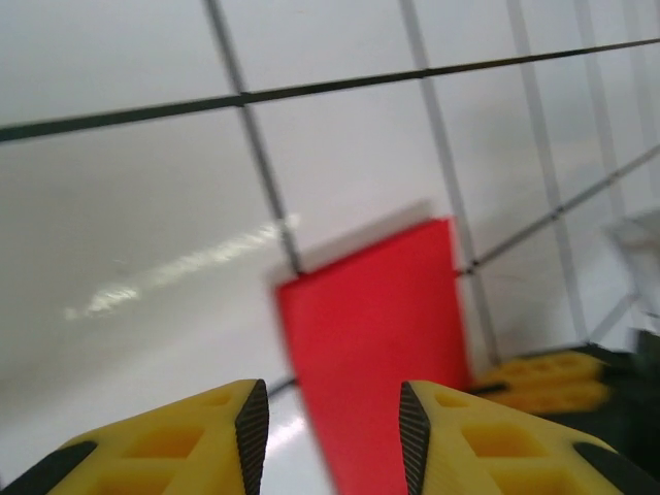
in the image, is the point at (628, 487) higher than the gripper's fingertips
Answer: No.
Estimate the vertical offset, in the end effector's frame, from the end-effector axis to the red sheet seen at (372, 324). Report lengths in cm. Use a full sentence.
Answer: The up/down move of the end effector in its own frame that lines it up with the red sheet seen at (372, 324) is 3.2 cm down.
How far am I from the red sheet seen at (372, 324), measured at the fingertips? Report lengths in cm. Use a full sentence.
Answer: Right now, the red sheet is 7.9 cm from the gripper tips.
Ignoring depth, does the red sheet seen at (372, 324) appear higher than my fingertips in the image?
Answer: Yes.
